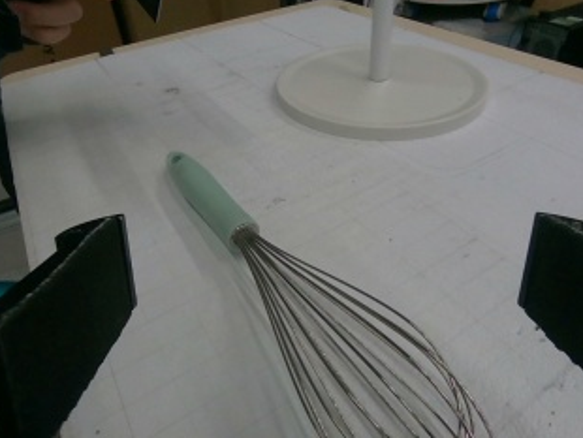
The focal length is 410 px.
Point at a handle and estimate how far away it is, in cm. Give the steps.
Location: (211, 202)
Endpoints: (194, 209), (219, 186)
Apparent span = sqrt((219 - 194)^2 + (209 - 186)^2) = 34 px
Real span: about 2.2 cm
Distance = focal length * real span / apparent span = 410 * 2.2 / 34 = 26.5 cm
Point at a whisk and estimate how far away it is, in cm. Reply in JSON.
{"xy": [377, 386], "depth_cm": 18.4}
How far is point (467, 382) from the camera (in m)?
0.18
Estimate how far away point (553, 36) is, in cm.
139.2
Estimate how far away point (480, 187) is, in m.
0.29
